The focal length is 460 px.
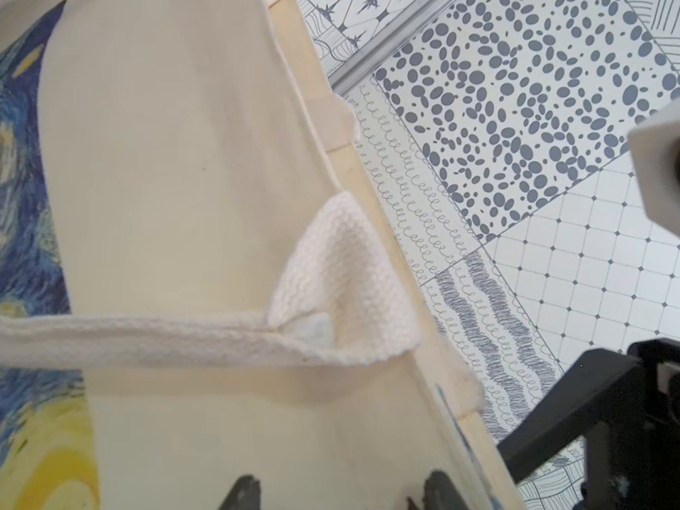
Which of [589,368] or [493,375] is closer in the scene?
[589,368]

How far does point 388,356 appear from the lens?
0.100 m

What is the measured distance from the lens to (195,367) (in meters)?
0.114

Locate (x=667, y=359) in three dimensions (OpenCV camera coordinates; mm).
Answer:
(109, 32, 152)

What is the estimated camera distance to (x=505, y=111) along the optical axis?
683 millimetres

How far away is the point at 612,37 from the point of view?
0.626m

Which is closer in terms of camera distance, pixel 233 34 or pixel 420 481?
pixel 420 481

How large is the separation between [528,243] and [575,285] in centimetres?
9.0

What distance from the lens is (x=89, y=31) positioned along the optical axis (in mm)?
162

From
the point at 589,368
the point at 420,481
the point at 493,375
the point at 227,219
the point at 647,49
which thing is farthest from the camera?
the point at 493,375

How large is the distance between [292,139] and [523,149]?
64.4 cm

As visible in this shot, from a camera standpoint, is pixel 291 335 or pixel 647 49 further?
pixel 647 49

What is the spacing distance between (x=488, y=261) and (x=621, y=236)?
18.8cm

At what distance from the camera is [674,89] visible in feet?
2.010

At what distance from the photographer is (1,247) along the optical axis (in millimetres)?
153

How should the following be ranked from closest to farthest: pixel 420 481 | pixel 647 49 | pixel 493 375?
pixel 420 481, pixel 647 49, pixel 493 375

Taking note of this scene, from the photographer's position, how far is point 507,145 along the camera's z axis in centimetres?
69.0

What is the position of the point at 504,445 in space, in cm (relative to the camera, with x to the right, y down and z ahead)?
(4.8, 5.2, 13.5)

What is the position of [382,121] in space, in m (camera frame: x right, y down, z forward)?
(0.070, -0.206, 0.744)

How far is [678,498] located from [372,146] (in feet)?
2.161

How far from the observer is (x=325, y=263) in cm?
10.7

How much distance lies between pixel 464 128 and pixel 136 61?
62.7 cm

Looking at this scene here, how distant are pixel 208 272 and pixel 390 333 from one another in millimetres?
53
